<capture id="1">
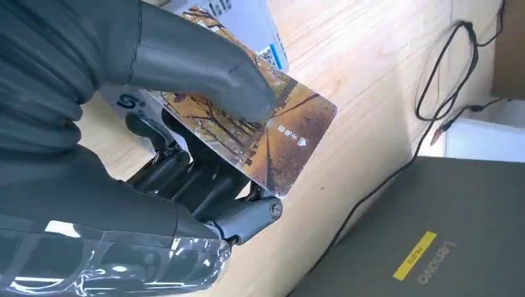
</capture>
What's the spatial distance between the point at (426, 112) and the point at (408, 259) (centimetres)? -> 25.7 centimeters.
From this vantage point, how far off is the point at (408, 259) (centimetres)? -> 30.6 centimeters.
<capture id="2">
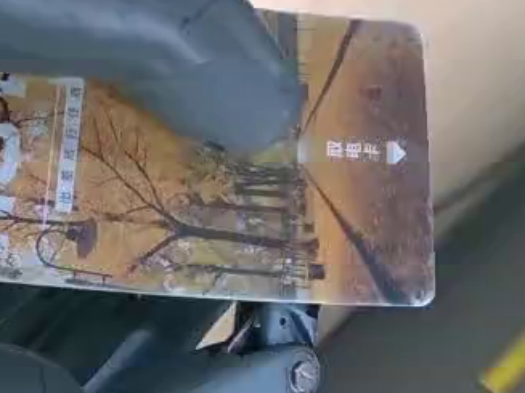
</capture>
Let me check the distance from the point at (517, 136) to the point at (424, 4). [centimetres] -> 16.1 centimeters.
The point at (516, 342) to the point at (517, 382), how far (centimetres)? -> 2.5 centimeters.
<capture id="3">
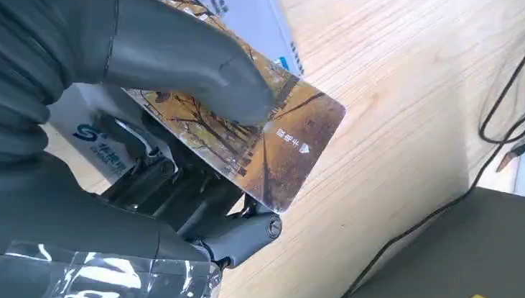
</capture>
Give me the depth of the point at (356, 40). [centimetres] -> 23.2 centimeters.
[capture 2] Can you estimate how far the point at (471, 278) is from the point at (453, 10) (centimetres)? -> 15.2 centimeters.
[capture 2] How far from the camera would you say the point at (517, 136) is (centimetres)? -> 44.6 centimeters.
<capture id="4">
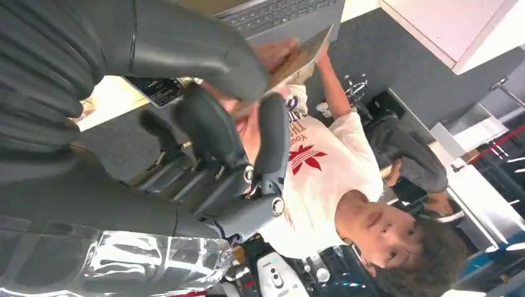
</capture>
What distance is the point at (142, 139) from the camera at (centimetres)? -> 177.7 centimeters.
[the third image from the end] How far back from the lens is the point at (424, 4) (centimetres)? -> 32.2 centimeters.
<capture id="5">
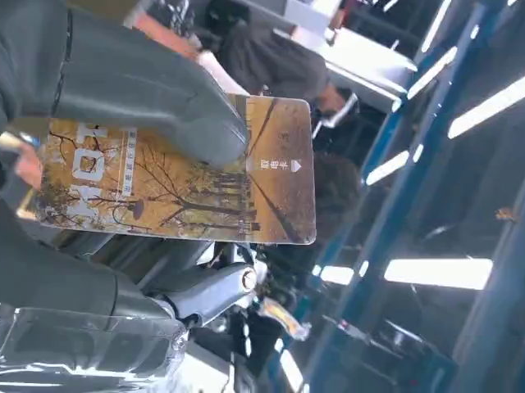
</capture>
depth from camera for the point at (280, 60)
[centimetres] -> 199.2 centimeters.
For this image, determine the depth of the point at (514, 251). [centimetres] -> 203.2 centimeters.
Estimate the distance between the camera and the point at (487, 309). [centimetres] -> 196.2 centimeters.
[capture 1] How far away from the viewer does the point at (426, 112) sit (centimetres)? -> 44.3 centimeters.
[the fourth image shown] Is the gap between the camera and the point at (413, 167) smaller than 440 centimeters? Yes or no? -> Yes.
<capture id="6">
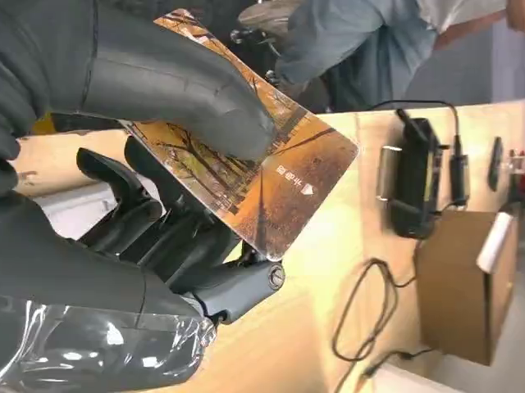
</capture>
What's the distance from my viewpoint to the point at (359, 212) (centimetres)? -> 51.8 centimeters.
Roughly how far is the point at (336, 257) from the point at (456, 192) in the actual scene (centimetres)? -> 47.8 centimeters.
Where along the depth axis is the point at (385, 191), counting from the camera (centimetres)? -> 56.6 centimeters.
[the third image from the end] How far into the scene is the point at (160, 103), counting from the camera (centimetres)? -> 56.6 centimeters.
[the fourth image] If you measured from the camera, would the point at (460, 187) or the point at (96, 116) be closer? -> The point at (96, 116).
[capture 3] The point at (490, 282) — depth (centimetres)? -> 28.9 centimeters.
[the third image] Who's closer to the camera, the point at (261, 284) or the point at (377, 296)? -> The point at (261, 284).
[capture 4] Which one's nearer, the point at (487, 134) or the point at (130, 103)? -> The point at (130, 103).
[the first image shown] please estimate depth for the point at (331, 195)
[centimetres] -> 35.4 centimeters.
